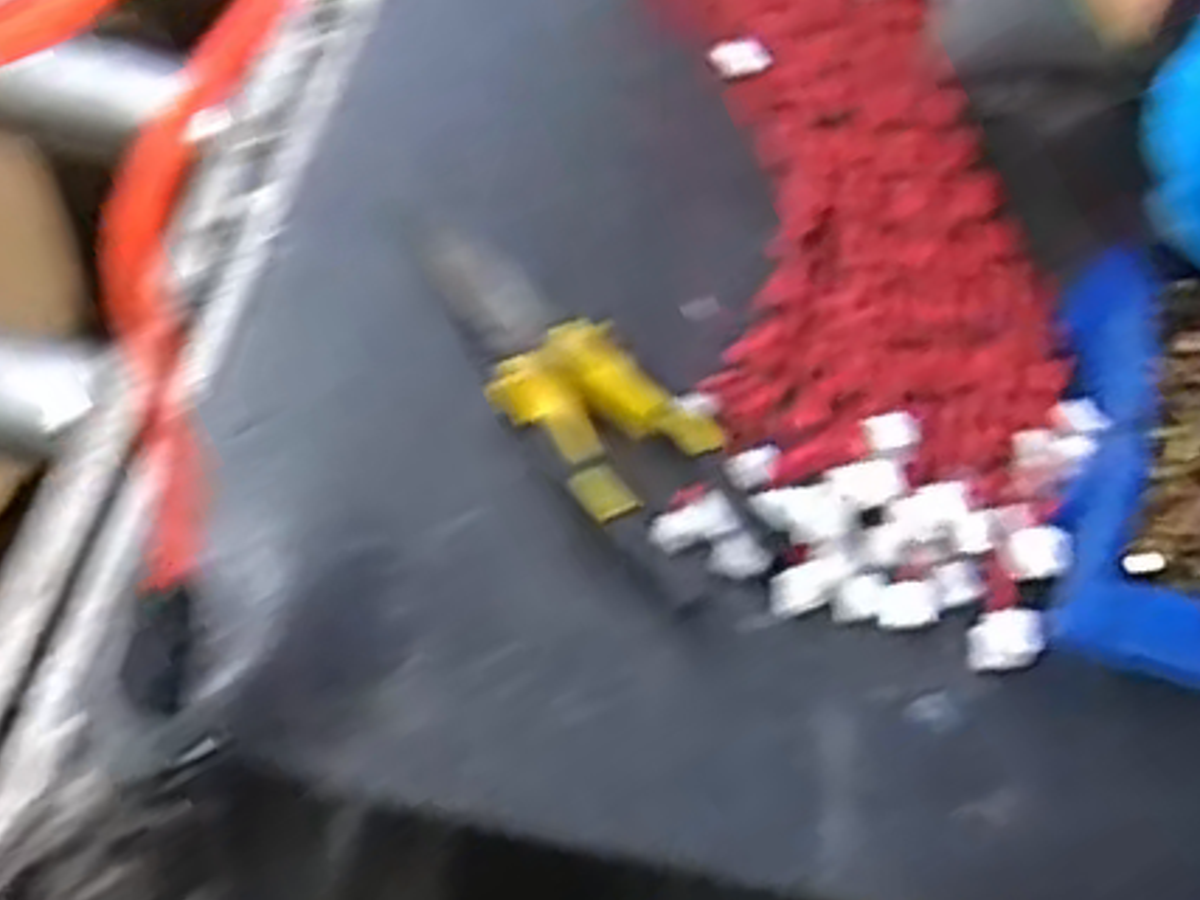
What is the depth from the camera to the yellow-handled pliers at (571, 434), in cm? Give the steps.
Opposite edges: (413, 234), (701, 578)
Actual span across the view ≈ 15.9 cm
Apparent span = √((701 − 413)² + (578 − 234)²) = 449 px
Focal length ≈ 1620 px
Distance from the camera = focal length × actual span ÷ apparent span = 1620 × 15.9 ÷ 449 = 57.4 cm
